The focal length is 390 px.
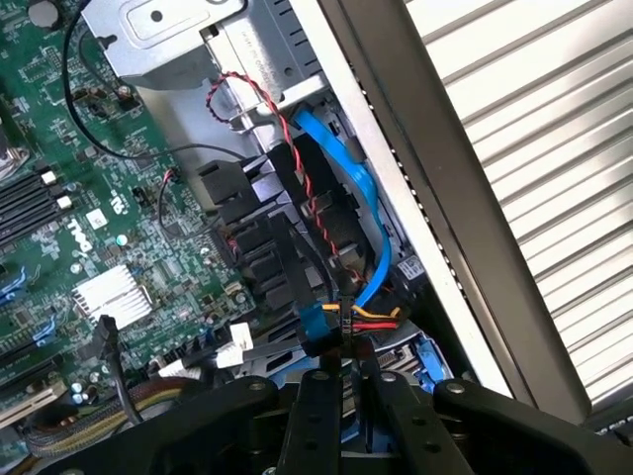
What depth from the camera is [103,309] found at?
301 mm

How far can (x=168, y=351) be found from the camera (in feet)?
1.039

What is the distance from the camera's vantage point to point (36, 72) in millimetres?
292

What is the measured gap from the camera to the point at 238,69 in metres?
0.227

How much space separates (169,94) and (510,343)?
0.298 meters

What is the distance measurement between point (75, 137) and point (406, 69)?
26.0 cm

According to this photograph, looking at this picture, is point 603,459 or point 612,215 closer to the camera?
point 603,459

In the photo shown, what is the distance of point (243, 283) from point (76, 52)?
0.216 m

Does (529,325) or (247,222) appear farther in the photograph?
(247,222)

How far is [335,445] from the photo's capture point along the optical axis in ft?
0.242

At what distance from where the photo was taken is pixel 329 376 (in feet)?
0.358

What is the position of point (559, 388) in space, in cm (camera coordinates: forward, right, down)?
(18.7, 11.8, 7.1)

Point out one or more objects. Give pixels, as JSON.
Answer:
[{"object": "light blue cable", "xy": [348, 168]}, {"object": "twisted red-black wire", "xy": [295, 150]}, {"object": "blue-and-black cable connector", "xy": [324, 323]}]

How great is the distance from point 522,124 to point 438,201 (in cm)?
24.9

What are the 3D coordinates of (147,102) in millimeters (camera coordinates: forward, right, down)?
(310, -135, -112)

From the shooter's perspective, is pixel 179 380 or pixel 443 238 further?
pixel 179 380

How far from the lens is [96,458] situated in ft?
0.236

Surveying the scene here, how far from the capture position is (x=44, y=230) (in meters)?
0.300
